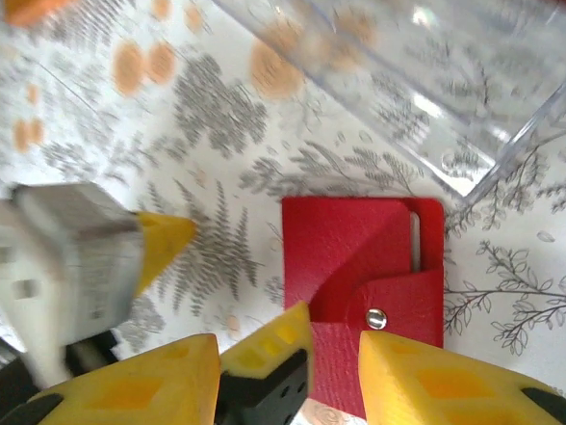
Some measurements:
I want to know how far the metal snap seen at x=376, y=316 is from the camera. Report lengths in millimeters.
171 millimeters
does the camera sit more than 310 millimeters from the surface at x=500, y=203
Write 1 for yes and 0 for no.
0
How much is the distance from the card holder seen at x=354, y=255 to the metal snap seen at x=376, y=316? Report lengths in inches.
1.1 inches
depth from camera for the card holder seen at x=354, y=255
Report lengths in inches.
7.0 inches
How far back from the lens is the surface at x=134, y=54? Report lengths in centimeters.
28.6 centimeters
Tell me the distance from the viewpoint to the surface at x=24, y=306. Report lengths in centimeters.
11.5 centimeters
